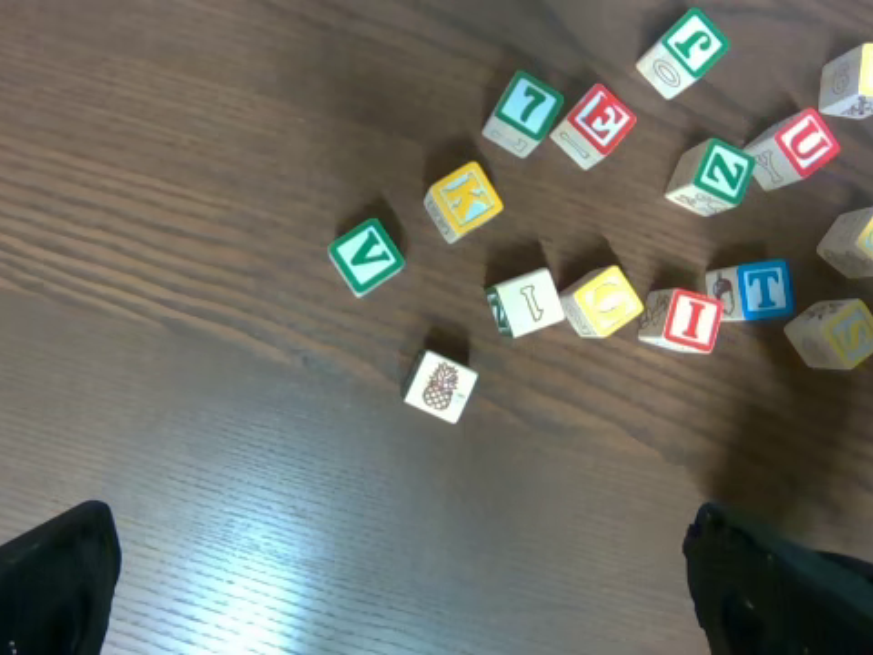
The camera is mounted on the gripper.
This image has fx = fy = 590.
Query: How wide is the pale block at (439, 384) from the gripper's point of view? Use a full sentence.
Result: From the image, the width of the pale block at (439, 384) is estimated at 3cm.
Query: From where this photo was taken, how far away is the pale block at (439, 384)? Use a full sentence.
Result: The camera is separated from the pale block at (439, 384) by 31cm.
